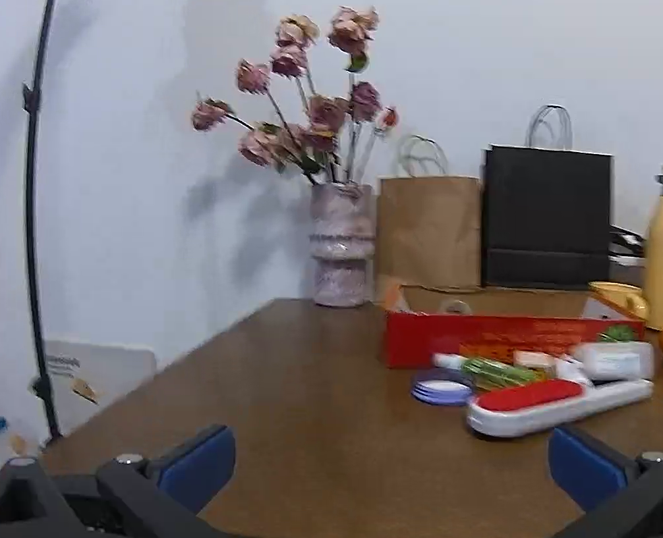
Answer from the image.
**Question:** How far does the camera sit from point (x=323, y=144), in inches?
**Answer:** 34.3 inches

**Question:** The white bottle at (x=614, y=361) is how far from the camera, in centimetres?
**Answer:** 46.6 centimetres

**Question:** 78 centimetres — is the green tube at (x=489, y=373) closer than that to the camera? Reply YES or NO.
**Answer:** YES

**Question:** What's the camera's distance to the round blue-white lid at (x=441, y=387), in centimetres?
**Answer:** 48.9 centimetres

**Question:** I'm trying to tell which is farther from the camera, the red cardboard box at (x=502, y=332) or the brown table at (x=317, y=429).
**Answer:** the red cardboard box

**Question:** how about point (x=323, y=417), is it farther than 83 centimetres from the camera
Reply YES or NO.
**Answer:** NO

